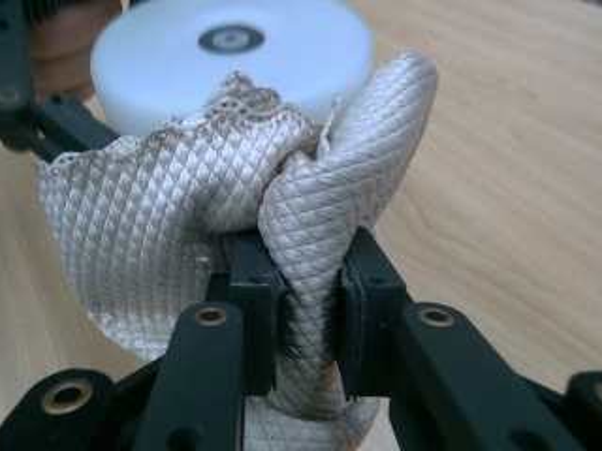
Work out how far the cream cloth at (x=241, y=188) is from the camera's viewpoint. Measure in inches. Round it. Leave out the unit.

3

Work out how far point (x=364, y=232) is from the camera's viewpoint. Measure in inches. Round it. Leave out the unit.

4

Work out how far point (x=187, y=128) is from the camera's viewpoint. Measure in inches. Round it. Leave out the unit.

3

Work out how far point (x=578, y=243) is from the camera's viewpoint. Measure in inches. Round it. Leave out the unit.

9

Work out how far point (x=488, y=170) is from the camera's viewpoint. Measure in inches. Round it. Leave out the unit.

10

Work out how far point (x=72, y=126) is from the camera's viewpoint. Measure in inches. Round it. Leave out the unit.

4

